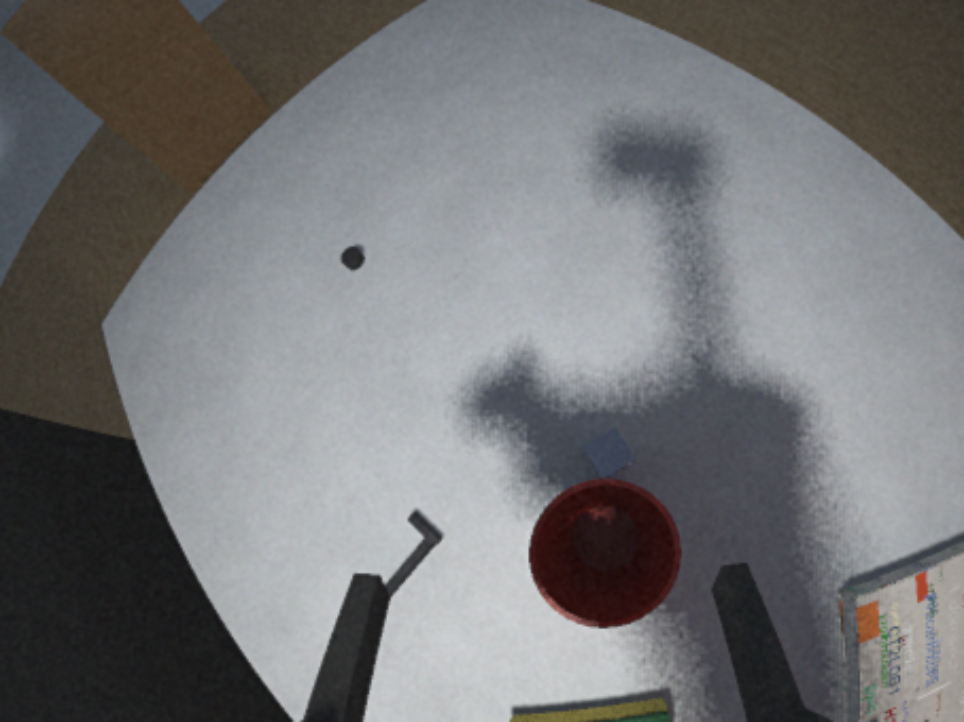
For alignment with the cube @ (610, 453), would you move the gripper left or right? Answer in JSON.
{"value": "right"}

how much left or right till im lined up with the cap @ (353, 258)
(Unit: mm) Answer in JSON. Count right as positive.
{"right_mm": -158}

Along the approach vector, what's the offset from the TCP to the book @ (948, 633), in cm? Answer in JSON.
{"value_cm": 2.5}

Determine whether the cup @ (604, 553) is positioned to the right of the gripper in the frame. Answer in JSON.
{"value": true}

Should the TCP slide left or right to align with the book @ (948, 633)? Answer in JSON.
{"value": "right"}

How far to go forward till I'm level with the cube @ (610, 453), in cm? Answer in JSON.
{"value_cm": 15.7}

